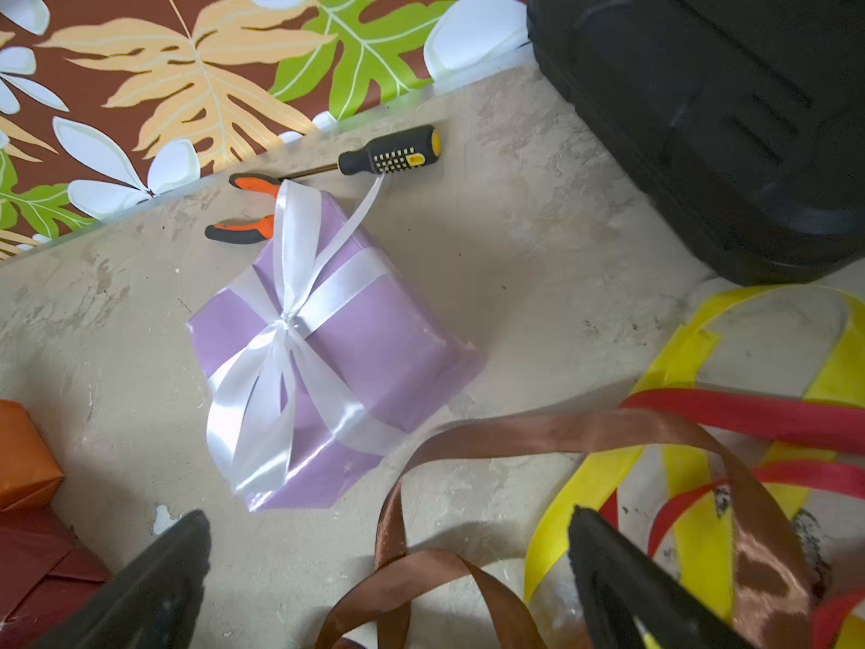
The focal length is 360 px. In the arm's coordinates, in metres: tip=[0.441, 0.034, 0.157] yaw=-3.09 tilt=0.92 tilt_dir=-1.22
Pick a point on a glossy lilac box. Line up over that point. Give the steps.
Glossy lilac box: at (377, 348)
Where the gripper would land: (477, 507)
Offset right in the image ≈ -0.031 m
Offset up in the image ≈ 0.071 m
Image right, in the arm's axes = (cos(yaw), sin(yaw)) = (cos(-3.09), sin(-3.09)) = (-0.999, -0.052)
Image up, in the arm's axes = (-sin(yaw), cos(yaw)) = (0.052, -0.999)
Move = offset right × image right + offset up × image up = -0.031 × (-0.999, -0.052) + 0.071 × (0.052, -0.999) = (0.035, -0.069) m
Goal = tip + move = (0.441, 0.034) + (0.035, -0.069) = (0.476, -0.035) m
Distance to move = √(0.035² + (-0.069)²) = 0.077 m
Already lined up (within 0.02 m)? 0.077 ≥ 0.02, so no
